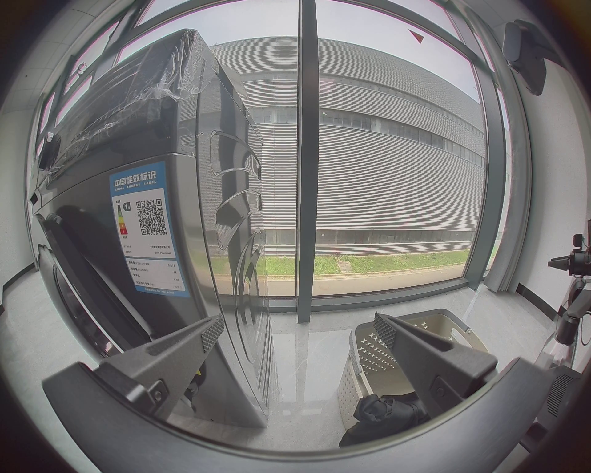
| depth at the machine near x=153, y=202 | 9.6 centimeters |
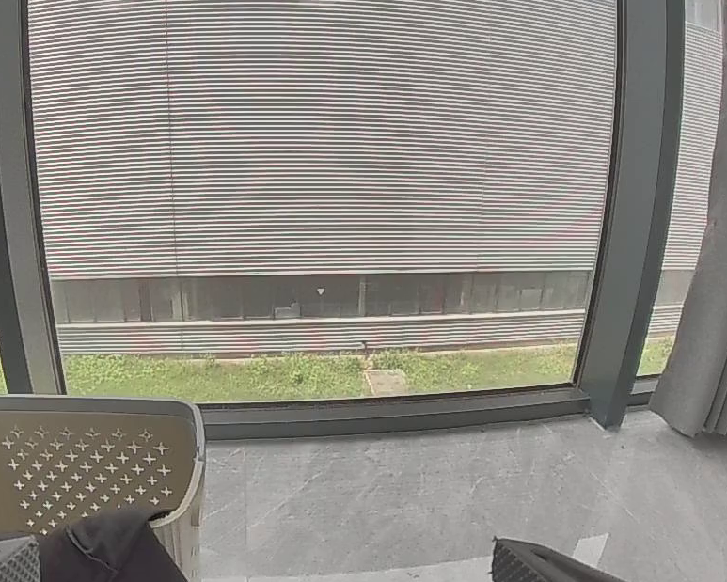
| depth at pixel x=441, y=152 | 112.7 centimeters |
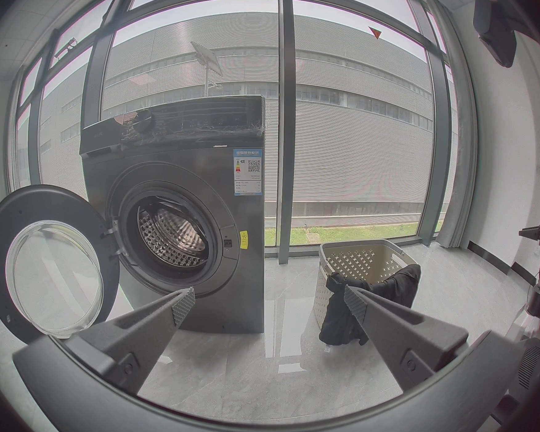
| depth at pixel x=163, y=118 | 29.1 centimeters |
